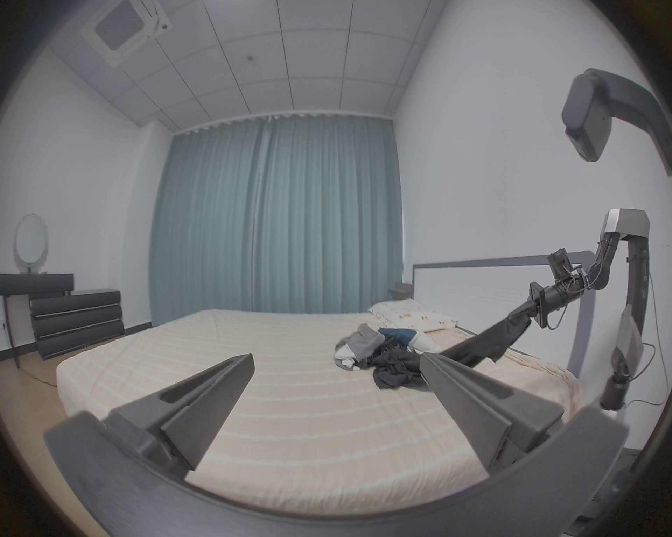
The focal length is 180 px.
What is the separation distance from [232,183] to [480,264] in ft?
8.314

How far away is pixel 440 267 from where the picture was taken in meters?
1.245

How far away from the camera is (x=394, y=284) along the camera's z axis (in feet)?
6.655

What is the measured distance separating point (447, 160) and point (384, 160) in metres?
1.102

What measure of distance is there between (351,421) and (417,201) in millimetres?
1807

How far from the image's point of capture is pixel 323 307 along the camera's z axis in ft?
6.393

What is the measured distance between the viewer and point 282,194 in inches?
76.62

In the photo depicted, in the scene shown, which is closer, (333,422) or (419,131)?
(333,422)

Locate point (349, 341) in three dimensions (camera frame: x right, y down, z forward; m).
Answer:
(0.060, 0.307, 0.720)

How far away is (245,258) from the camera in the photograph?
6.248 feet

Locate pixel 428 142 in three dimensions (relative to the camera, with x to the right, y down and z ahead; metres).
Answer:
(0.829, -1.116, 1.297)

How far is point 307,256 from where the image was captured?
1950mm

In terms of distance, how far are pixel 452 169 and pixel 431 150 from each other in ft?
1.297

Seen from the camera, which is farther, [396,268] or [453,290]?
[396,268]

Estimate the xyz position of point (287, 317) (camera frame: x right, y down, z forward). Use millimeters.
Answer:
(-400, 419, 1471)

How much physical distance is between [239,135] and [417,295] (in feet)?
9.573

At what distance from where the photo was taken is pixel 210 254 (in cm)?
188.8

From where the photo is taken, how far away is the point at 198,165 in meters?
1.890

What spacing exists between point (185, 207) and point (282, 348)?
229.8 centimetres

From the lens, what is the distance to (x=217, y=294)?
6.188 ft

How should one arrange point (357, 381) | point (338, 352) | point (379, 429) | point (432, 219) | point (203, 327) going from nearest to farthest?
point (379, 429)
point (357, 381)
point (338, 352)
point (203, 327)
point (432, 219)

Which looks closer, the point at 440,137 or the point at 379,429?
the point at 379,429

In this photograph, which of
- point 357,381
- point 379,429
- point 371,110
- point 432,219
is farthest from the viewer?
point 371,110
